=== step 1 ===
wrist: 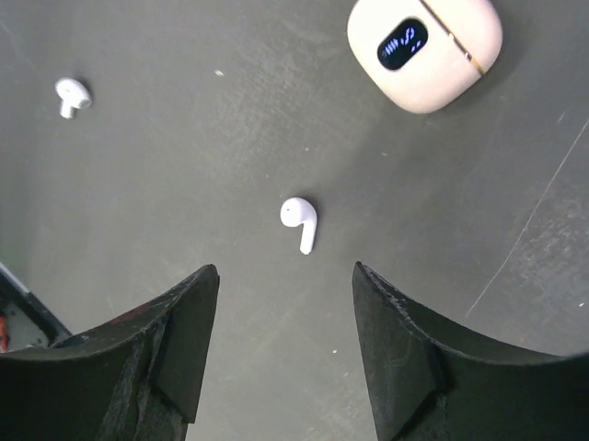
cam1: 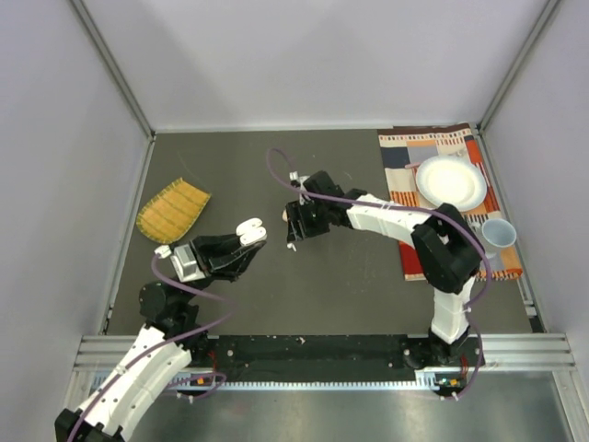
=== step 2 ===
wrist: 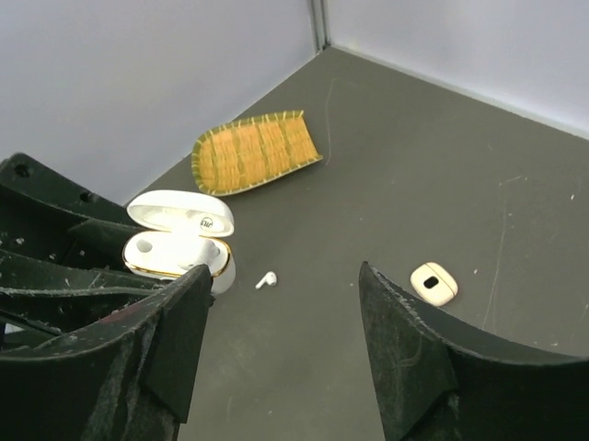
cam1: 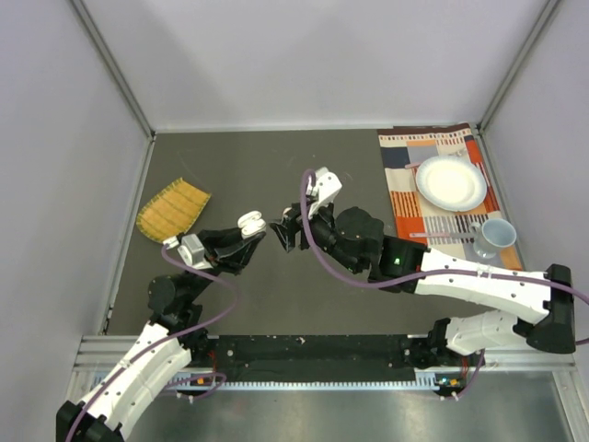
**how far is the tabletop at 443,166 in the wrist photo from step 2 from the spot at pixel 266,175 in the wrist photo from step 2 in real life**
Somewhere around 28.2 cm.

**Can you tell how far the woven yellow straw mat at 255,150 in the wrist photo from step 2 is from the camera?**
Estimated at 64.5 cm.

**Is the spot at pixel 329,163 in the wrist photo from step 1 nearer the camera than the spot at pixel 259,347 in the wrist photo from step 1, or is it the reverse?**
The spot at pixel 329,163 in the wrist photo from step 1.

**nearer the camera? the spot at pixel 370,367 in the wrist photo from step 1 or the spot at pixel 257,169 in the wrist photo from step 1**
The spot at pixel 370,367 in the wrist photo from step 1, I think.

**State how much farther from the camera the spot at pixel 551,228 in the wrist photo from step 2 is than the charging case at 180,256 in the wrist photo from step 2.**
Something like 31.1 cm.

